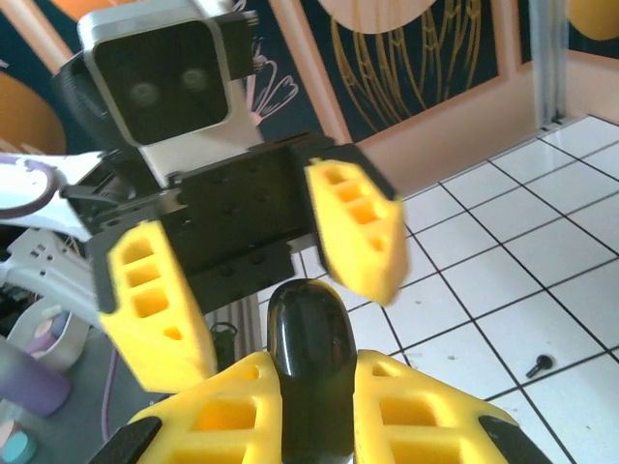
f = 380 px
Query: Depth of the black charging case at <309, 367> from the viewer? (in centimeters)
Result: 8.0 cm
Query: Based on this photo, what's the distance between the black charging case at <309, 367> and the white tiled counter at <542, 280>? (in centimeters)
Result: 52.0 cm
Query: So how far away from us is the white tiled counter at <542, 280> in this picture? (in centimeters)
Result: 49.9 cm
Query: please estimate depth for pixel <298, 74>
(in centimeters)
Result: 65.8 cm
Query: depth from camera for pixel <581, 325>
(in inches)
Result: 17.3 in
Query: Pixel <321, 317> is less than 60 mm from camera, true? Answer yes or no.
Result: no
